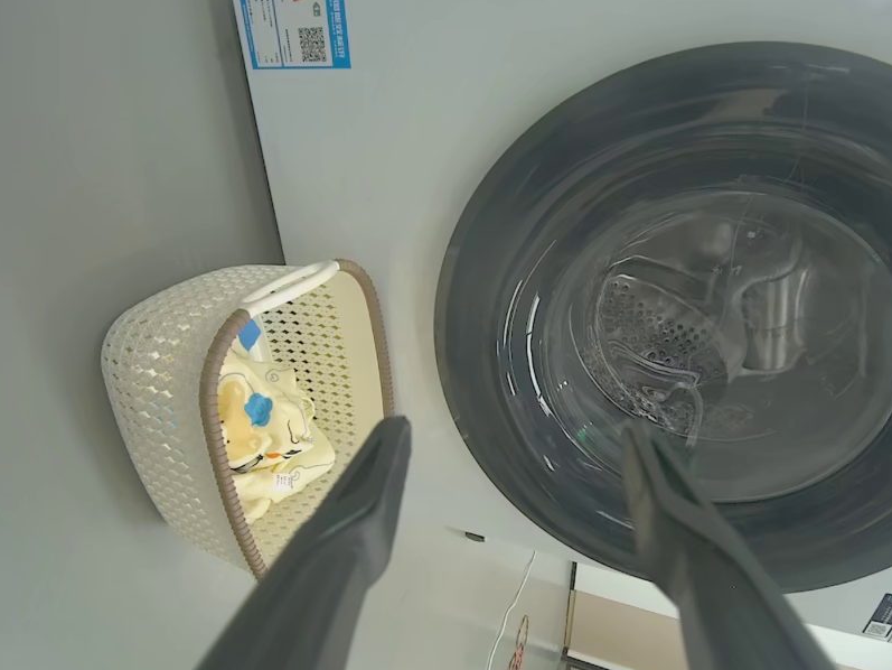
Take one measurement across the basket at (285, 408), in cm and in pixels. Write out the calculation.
Actual size ≈ 24.5 cm
Edge pixels: (131, 455), (389, 378)
Size in the image = sqrt((389 - 131)^2 + (455 - 378)^2) = 269 px
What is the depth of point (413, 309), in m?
0.541
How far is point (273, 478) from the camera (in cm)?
54.5
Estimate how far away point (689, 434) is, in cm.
53.8
